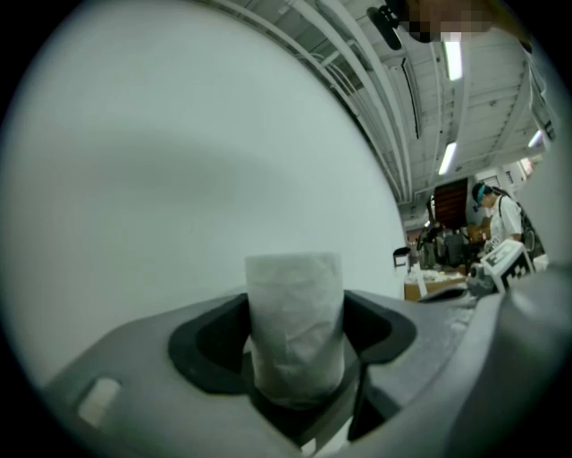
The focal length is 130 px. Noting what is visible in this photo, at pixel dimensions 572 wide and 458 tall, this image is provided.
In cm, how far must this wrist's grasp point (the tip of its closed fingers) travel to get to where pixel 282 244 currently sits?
8.8

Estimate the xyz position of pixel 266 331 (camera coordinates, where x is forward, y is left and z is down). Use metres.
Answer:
(0.087, 0.017, 0.079)

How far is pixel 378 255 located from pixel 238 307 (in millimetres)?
705

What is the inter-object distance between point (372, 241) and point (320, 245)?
1.378 ft

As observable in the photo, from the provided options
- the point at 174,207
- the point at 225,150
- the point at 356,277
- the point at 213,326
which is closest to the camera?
the point at 213,326

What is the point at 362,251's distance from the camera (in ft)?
1.39

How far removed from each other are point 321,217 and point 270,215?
0.433 ft

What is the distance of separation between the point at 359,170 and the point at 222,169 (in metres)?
0.74

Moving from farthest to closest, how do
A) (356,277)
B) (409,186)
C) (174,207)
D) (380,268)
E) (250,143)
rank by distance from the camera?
(409,186)
(380,268)
(356,277)
(250,143)
(174,207)

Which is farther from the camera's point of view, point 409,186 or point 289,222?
point 409,186

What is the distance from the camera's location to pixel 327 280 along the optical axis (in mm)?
86

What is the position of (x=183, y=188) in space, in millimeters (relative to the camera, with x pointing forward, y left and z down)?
(112, 105, -39)

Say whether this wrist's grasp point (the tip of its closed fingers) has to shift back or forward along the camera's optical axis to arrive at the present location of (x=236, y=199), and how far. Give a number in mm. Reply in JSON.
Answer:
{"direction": "forward", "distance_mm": 42}

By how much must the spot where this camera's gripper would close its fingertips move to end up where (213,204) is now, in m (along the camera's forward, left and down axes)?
(0.022, 0.089, -0.078)

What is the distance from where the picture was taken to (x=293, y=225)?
21.5 cm

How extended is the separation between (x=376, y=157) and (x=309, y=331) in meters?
2.68

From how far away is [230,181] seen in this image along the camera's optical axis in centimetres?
15.0

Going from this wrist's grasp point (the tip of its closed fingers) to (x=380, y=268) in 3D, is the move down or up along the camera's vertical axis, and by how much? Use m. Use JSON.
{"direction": "down", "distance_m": 0.154}

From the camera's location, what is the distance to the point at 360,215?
1.589 ft

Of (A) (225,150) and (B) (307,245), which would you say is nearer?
(A) (225,150)

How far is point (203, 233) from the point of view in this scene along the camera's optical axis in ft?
0.39

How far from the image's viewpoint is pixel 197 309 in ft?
0.23

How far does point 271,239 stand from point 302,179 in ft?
0.48

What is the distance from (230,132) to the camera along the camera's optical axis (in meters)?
0.16

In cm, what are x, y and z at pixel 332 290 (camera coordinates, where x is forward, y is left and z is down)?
(9.0, -3.1, 4.5)

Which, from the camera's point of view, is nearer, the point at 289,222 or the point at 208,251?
the point at 208,251

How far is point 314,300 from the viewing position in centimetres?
8.3
